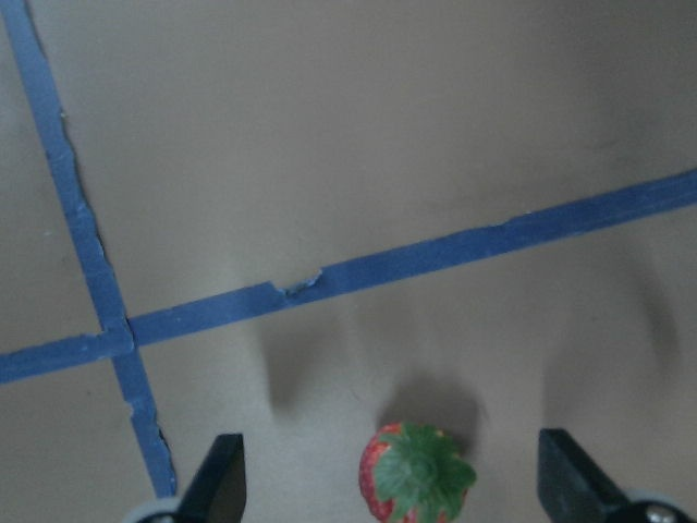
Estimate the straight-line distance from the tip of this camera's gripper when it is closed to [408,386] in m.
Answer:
0.020

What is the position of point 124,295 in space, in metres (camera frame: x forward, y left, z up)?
(0.165, 0.073, -0.011)

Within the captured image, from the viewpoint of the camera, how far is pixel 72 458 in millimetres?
173

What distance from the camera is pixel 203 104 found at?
0.155 meters

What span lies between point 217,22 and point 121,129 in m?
0.044

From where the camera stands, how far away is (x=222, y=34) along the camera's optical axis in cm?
15.2

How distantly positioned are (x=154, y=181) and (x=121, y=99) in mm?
27

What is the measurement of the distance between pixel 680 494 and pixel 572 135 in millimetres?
118

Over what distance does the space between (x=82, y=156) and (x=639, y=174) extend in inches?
6.71

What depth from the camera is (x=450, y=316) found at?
158 millimetres

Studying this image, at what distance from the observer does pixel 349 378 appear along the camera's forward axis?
0.534 feet

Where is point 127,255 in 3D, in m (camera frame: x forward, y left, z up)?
(0.163, 0.072, 0.002)

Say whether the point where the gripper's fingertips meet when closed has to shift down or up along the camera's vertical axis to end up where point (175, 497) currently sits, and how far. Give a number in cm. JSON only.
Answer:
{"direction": "down", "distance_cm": 2.2}

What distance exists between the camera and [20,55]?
0.158 meters

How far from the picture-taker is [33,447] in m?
0.173

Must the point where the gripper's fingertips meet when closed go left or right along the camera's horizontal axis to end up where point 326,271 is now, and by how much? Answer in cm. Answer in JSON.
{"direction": "left", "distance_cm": 2.0}

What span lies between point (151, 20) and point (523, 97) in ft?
0.373

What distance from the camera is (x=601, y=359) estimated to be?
0.511ft

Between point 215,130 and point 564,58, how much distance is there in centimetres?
10.5

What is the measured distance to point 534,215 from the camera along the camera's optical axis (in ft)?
0.498

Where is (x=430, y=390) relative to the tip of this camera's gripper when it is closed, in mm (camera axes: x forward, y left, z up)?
(1, -13, 17)

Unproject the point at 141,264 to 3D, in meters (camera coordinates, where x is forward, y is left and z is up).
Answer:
(0.163, 0.067, 0.000)
